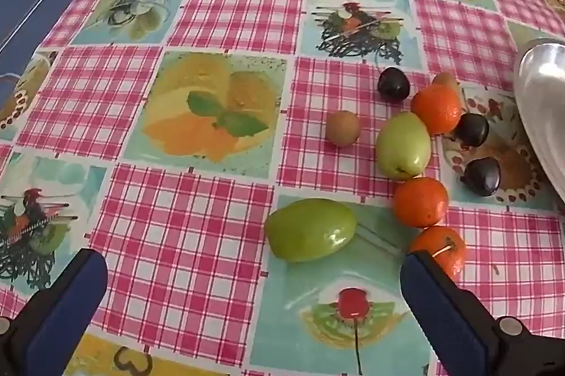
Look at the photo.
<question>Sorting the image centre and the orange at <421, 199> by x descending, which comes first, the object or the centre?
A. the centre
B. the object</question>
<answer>B.</answer>
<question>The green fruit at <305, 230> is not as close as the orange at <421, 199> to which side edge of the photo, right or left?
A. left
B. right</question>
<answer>B.</answer>
